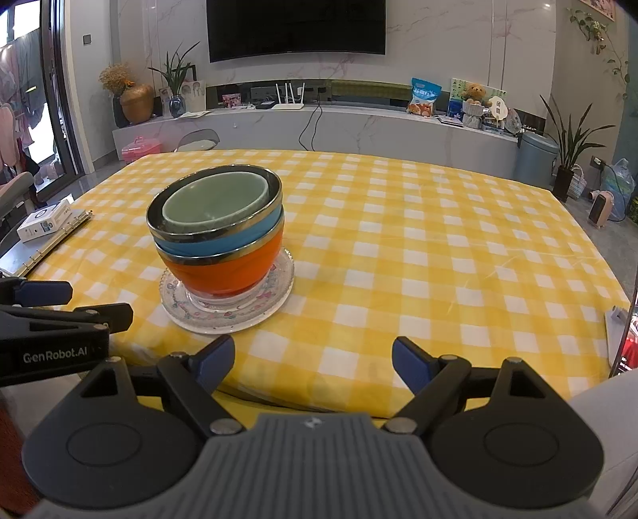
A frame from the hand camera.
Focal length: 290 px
Estimate how far point (562, 298) lies from point (400, 94) in the physical scene. Use centimetres. Roughly is fine. Tell me briefly.
About 175 centimeters.
Please identify which of point (307, 208) and point (436, 308) is nearest the camera. Tell me briefly.
Point (436, 308) is closer to the camera.
depth of point (562, 298)
Use centimetres. Roughly is fine. Tell me briefly.
It's about 28 centimeters away.
Is it point (105, 226) or point (209, 341) that's closer to the camera? Tell me briefly.
Point (209, 341), by the look of it.
how far apart point (436, 308) and point (209, 341)
Use centimetres. Roughly is fine. Tell me briefly.
~23 centimeters
